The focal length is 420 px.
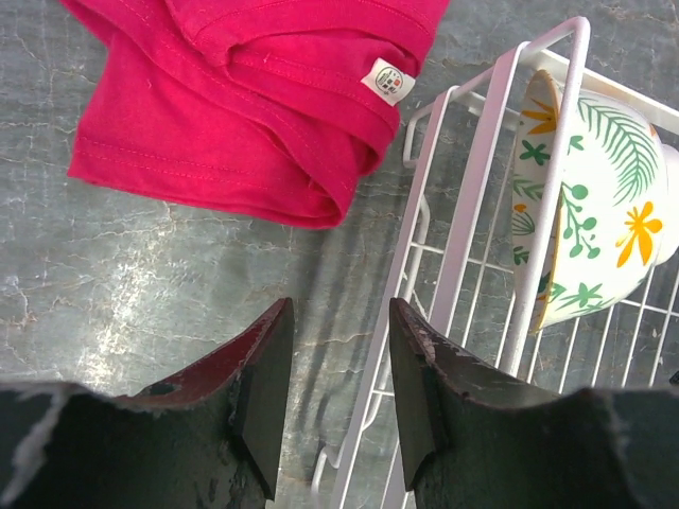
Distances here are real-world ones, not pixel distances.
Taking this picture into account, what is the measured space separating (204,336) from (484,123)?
0.189 metres

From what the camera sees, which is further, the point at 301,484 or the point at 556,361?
the point at 556,361

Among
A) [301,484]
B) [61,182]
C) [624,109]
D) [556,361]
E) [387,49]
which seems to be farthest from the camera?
[556,361]

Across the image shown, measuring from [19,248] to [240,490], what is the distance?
8.28 inches

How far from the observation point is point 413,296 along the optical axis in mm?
278

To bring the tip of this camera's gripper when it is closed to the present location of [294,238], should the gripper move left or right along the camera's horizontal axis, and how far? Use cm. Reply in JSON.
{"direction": "left", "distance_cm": 2.9}

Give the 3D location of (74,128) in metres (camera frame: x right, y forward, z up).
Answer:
(-0.144, 0.217, 0.066)

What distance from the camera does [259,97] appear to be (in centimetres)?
22.7

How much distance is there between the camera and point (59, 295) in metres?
0.220

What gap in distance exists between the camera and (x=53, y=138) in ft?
0.704

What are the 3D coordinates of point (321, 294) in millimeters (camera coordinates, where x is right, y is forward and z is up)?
(-15, 261, -25)

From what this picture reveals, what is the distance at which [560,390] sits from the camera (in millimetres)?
320

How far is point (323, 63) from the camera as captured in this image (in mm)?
234

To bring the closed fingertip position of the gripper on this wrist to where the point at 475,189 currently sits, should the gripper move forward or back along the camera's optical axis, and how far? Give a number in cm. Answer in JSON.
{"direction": "forward", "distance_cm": 2.4}

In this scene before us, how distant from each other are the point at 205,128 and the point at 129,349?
0.428ft

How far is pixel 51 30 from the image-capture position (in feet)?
0.694

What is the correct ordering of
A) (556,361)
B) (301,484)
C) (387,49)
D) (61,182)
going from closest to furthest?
(61,182) → (387,49) → (301,484) → (556,361)

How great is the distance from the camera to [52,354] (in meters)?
0.221

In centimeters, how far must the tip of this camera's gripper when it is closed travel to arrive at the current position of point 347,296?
11.7

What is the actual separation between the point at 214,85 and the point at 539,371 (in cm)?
29.7

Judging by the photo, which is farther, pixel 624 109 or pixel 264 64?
pixel 264 64

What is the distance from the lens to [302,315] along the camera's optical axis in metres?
0.258

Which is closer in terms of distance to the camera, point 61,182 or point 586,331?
point 61,182

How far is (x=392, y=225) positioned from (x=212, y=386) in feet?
0.684

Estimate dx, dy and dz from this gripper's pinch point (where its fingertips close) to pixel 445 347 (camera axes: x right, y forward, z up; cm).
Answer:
(2.6, -5.2, -0.3)

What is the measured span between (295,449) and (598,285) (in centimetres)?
20.1

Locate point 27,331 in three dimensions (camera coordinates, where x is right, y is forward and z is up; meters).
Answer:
(-0.169, 0.217, -0.041)
